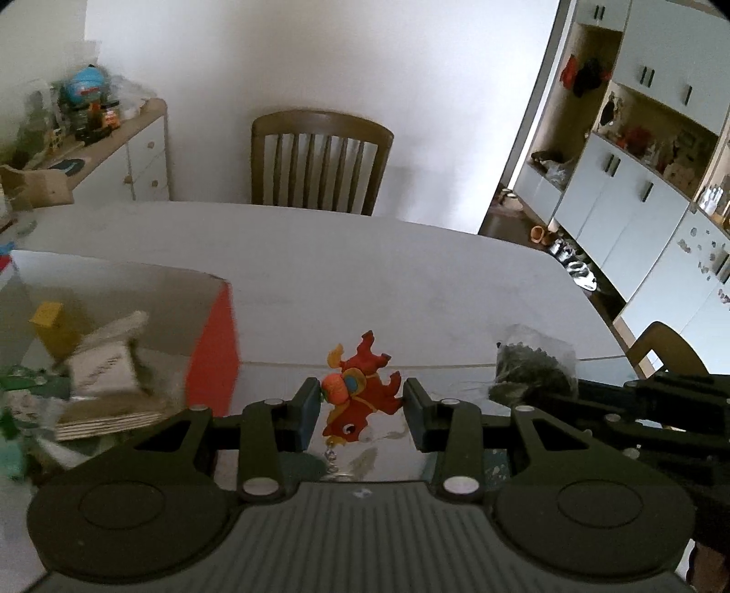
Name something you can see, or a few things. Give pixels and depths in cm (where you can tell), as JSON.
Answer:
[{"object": "red open-topped box", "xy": [215, 347], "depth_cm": 22.8}, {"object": "yellow carton", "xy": [50, 324]}, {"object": "red cartoon-animal keychain", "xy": [358, 395], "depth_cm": 15.2}]

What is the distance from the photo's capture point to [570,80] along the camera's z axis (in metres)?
1.99

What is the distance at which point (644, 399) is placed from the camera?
13.2 centimetres

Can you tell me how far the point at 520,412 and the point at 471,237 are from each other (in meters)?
0.53

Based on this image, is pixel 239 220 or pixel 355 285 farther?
pixel 239 220

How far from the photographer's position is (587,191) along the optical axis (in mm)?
1957

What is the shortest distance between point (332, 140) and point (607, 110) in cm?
216.1

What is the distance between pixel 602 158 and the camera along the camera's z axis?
177.1 cm

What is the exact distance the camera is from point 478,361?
0.38m

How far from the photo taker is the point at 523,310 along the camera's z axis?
0.46 meters

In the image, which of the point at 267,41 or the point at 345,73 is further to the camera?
the point at 345,73

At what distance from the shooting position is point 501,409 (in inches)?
13.05

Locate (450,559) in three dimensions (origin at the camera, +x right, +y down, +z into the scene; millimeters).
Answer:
(13, 38, 40)

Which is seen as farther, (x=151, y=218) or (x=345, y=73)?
(x=345, y=73)

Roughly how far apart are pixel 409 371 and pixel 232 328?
0.18 m

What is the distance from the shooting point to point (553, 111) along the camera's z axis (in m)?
2.27

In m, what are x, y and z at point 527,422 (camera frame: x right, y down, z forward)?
(0.047, 0.034, 0.085)

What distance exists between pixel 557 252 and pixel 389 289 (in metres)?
2.29
